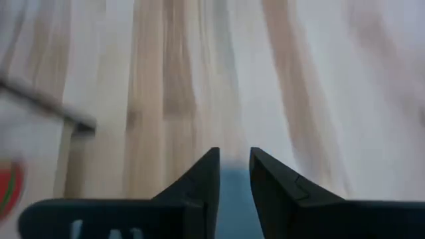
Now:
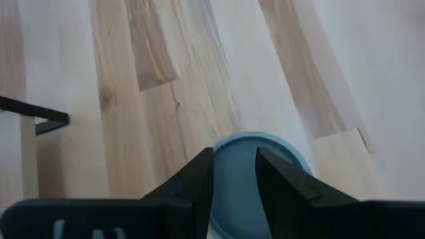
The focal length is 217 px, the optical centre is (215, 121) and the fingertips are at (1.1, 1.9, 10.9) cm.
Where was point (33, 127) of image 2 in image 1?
[69, 136]
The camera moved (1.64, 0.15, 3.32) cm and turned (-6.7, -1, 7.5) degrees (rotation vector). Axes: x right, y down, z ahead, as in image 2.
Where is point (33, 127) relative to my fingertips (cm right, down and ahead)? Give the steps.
In image 1: (69, 136)
Lens distortion: small
Without the rotation = (69, 136) rotated by (6.7, 1, -7.5) degrees = (77, 129)
Shift in x = 77 - 33 = 44 px
Pixels from centre = 77 - 215 = -138 px
Depth = (focal length * move right - pixels from centre * move ahead) / shift = (217 * 1.64 - (-138) * 3.32) / 44 = (355.88 - (-458.16)) / 44 = 814.04 / 44 = 18.5 cm
Right of the camera ≈ -15.8 cm
Down from the camera ≈ 0.6 cm
Offset = (right, down, depth) - fingertips = (-15.8, 0.6, 18.5) - (1.1, 1.9, 10.9) = (-16.9, -1.3, 7.6) cm
Between the fingers? no
